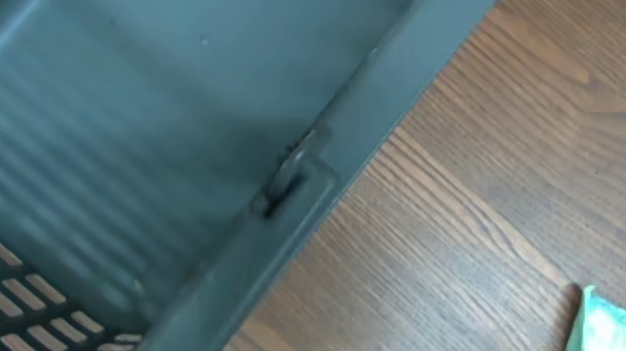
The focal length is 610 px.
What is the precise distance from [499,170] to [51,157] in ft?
0.984

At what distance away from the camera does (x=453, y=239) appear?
41.2cm

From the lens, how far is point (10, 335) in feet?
0.996

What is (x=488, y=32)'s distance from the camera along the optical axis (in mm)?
430

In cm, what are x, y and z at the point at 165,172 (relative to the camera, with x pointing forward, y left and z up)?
(40.0, 9.5, 0.2)

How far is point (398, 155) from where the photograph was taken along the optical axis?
42.1 cm

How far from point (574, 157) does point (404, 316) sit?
16.3 cm

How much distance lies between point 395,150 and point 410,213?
4.5 cm

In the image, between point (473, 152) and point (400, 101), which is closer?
point (400, 101)

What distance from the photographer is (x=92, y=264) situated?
1.294 ft

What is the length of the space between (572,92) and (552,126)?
0.029m

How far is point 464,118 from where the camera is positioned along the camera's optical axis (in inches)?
16.64

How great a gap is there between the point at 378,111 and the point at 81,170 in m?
0.291

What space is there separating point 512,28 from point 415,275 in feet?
0.624

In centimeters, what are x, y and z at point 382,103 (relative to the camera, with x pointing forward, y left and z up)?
(16.4, -1.9, 1.9)

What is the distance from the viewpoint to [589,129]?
418 millimetres

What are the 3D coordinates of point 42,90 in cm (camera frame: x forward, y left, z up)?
(41.0, 17.7, 5.6)

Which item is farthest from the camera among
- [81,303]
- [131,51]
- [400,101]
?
[131,51]

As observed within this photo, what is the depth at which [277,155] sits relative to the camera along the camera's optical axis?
401mm

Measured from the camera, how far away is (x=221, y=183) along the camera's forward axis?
0.398m

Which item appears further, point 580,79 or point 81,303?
point 580,79

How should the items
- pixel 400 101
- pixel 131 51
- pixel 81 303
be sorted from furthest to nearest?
pixel 131 51, pixel 81 303, pixel 400 101

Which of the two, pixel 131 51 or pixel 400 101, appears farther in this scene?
pixel 131 51
